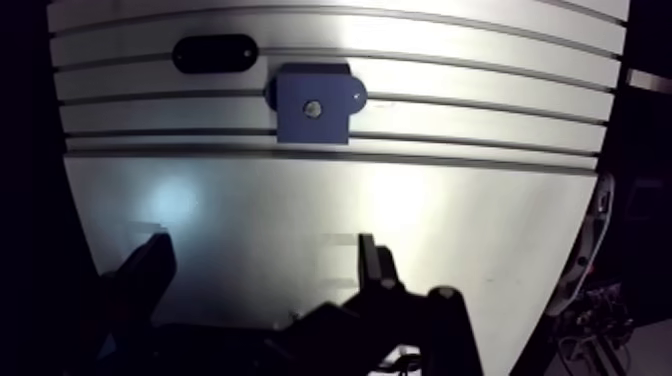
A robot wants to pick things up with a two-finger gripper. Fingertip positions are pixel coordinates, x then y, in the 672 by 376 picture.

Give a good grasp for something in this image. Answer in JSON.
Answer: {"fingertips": [[214, 26], [214, 80]]}

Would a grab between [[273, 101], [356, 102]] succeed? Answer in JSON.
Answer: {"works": true}

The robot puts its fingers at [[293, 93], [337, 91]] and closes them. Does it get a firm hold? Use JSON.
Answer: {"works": false, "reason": "too_narrow"}

